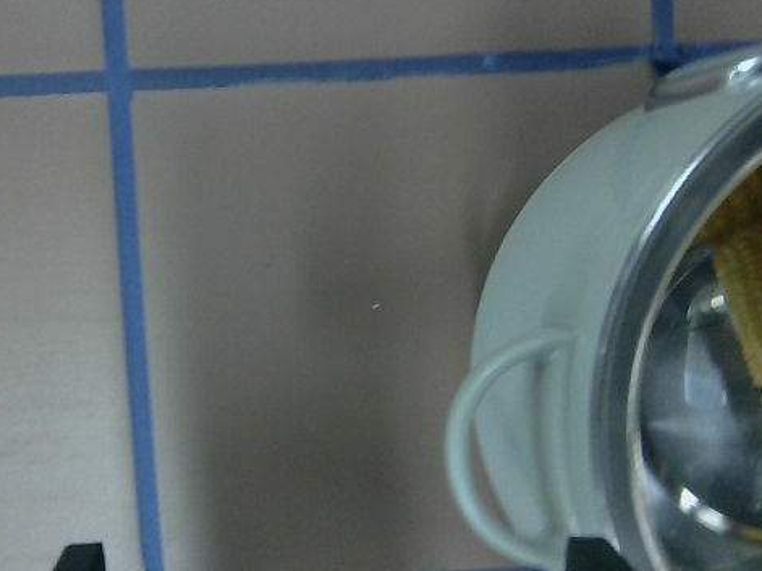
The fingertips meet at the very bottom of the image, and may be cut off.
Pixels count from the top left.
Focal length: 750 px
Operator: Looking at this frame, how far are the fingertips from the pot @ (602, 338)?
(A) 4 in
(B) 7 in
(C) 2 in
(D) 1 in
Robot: A
